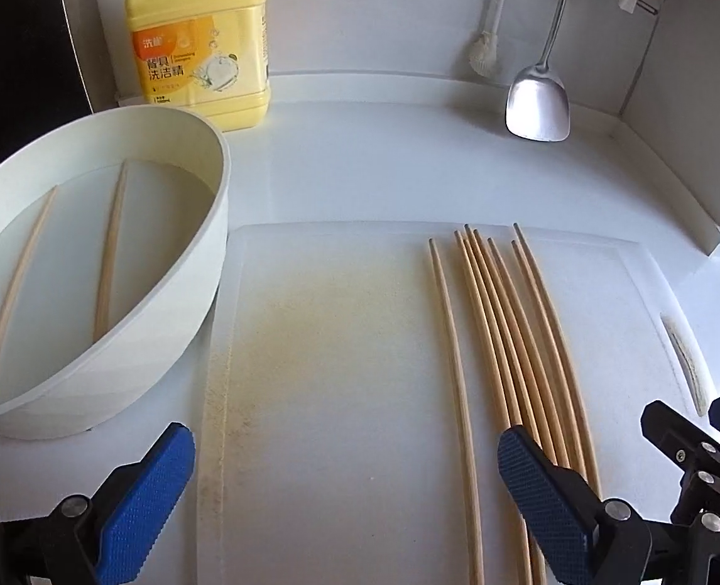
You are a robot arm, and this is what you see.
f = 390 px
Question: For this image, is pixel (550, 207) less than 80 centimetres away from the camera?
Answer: yep

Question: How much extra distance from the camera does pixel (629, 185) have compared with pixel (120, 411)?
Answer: 23.0 centimetres

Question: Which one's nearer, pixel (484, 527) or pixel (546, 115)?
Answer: pixel (484, 527)

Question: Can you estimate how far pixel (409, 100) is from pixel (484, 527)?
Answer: 46.8 centimetres

